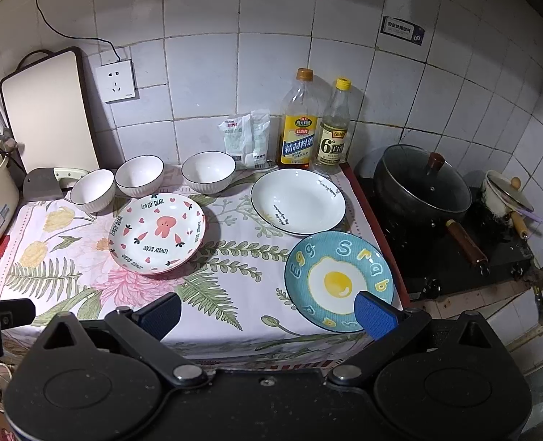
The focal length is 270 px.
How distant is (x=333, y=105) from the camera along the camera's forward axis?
1.851 feet

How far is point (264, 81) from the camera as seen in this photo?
537 millimetres

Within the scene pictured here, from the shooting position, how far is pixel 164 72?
481 mm

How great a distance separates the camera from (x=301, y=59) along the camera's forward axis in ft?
1.650

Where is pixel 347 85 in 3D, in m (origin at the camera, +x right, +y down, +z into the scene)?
(0.164, -0.293, 0.517)

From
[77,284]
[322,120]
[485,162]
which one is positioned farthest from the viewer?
[485,162]

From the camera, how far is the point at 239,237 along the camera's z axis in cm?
51.9

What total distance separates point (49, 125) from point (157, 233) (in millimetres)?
403

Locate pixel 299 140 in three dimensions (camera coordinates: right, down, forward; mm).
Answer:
(65, -181, 594)

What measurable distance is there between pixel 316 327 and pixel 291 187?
32.3 cm

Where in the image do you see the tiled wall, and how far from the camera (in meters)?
(205, 73), 0.502 meters

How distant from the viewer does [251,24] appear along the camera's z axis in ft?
1.419

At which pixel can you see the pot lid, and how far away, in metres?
[424, 180], 0.547 metres

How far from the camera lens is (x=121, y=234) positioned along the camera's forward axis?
479mm

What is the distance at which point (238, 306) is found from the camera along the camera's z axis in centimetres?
42.1

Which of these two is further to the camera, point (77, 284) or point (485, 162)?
point (485, 162)

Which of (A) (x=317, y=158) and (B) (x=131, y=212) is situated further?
(A) (x=317, y=158)

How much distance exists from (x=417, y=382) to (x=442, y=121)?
2.704 feet

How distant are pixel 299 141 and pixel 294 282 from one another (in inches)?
12.73
